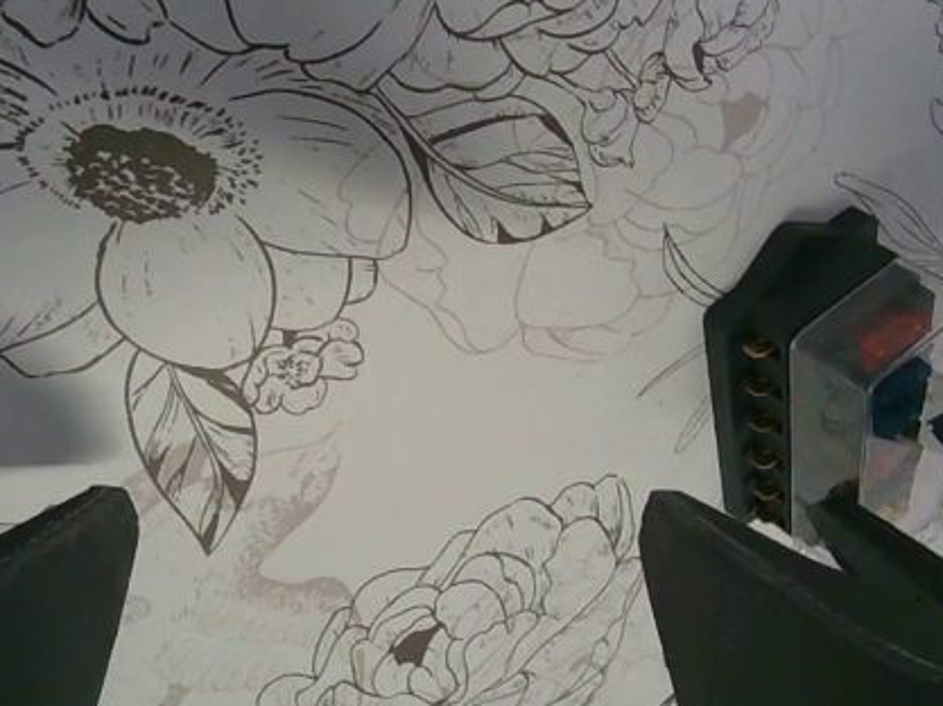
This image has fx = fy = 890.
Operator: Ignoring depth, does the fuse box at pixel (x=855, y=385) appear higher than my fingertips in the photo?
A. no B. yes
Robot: B. yes
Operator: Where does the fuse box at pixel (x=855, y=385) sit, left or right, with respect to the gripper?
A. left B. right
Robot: B. right
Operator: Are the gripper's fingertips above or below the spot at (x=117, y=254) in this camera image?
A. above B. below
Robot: B. below
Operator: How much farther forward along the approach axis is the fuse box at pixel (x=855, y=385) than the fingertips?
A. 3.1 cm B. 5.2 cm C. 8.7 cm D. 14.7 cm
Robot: B. 5.2 cm
